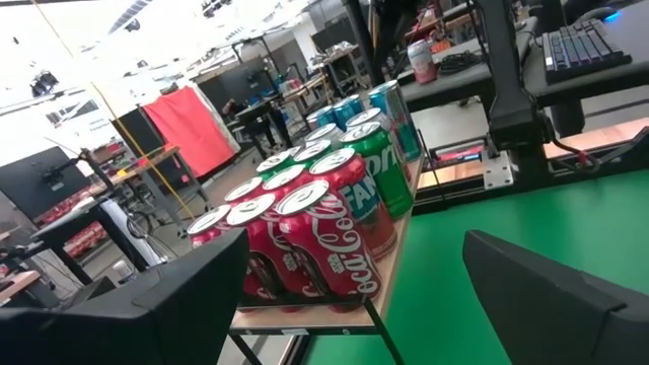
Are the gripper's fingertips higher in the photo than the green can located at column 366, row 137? No.
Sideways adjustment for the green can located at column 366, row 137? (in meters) From here, 0.035 m to the right.
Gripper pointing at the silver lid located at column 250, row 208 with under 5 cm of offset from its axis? No.
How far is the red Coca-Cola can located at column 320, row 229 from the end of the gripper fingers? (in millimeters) I estimate 171 mm.
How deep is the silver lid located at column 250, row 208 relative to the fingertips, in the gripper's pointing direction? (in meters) About 0.206 m along the axis.
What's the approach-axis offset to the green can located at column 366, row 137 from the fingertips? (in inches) Still 11.2 in.
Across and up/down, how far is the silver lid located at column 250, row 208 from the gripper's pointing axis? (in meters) To line the gripper up with the silver lid located at column 250, row 208 in its own frame, it should move 0.088 m to the left and 0.079 m down.
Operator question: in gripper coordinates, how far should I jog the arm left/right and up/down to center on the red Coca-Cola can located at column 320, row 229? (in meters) It's 0.016 m to the left and 0.075 m down in the gripper's frame.
